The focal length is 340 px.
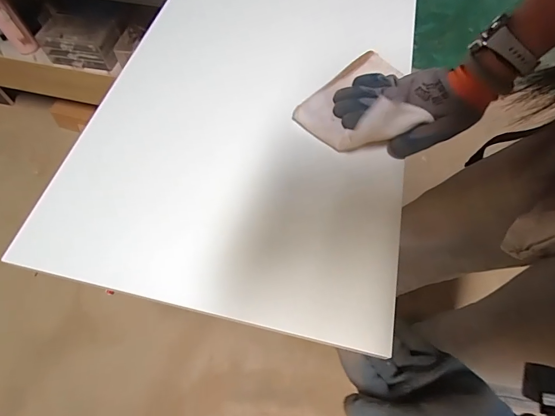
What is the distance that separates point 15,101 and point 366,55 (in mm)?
1606

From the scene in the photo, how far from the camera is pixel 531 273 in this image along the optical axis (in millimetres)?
541

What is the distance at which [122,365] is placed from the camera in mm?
982

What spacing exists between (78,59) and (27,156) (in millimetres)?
516

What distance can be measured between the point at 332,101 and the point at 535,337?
44.4 centimetres

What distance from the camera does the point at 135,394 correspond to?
94.3 cm

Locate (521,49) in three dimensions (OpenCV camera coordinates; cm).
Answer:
(24.3, -15.9, 34.4)

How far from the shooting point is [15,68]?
1.19 m

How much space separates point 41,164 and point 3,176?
0.14 m

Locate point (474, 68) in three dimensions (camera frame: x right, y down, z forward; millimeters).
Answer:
(211, -150, 368)

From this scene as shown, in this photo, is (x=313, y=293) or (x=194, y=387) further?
(x=194, y=387)

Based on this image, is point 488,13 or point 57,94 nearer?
point 57,94

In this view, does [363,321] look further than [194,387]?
No

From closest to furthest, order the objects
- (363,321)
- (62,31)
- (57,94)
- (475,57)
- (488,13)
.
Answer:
(363,321) → (475,57) → (62,31) → (57,94) → (488,13)

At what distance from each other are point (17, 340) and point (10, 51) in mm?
955

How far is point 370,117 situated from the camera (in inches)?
14.98

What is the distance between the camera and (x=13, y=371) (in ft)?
3.20

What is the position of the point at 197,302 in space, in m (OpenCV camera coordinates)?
(-0.079, 0.093, 0.336)

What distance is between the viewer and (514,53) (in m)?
0.35

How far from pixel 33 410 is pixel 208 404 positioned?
48.5 centimetres

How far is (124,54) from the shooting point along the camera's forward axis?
3.277ft

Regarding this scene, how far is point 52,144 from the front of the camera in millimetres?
1373

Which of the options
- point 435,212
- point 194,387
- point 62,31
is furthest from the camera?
point 62,31
